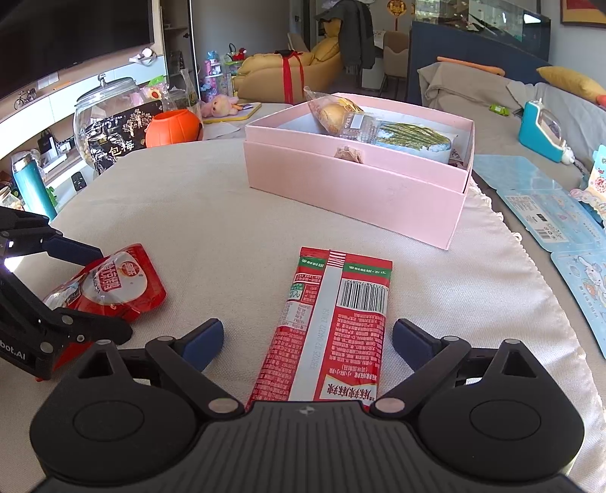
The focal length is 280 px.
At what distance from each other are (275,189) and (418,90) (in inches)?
66.91

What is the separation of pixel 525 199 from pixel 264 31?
15.079 feet

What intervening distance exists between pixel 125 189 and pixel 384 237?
313 mm

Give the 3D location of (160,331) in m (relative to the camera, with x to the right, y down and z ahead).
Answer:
(-0.090, 0.046, 0.151)

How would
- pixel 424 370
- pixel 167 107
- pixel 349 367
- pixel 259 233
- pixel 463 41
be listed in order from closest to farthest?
1. pixel 424 370
2. pixel 349 367
3. pixel 259 233
4. pixel 167 107
5. pixel 463 41

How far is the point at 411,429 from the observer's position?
48mm

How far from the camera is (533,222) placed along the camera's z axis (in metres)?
0.377

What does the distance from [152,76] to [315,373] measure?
8.304ft

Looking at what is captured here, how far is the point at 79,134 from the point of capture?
56.4 cm

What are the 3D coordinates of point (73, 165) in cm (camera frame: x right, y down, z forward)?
(-153.7, -59.3, 129.9)

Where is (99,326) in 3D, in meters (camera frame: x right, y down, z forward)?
(-0.118, 0.040, 0.124)

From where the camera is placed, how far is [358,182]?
20.7 centimetres

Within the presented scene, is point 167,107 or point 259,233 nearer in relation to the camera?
point 259,233

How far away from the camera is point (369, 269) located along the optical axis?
17.9 cm

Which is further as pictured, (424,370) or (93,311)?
(93,311)

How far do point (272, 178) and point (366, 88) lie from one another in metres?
3.961

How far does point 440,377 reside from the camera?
6.5cm

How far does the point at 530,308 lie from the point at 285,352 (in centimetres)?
16.8

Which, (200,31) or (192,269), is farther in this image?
(200,31)

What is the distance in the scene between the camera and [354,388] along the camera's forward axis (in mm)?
121

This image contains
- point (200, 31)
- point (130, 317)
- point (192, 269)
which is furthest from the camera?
point (200, 31)

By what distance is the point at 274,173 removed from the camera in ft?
0.814

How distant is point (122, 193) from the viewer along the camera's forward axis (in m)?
0.292
